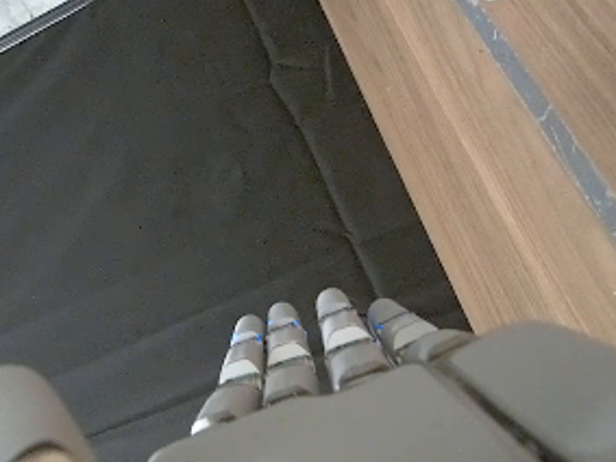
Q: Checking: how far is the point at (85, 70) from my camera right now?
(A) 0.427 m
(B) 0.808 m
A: B
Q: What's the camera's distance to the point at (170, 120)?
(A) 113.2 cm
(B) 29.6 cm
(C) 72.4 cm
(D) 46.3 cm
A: C
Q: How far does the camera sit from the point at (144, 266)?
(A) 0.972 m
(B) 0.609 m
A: B
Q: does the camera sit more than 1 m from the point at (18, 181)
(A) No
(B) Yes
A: A
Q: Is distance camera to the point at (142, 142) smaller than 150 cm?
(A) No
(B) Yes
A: B
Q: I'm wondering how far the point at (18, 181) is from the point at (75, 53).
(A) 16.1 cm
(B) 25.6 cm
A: B
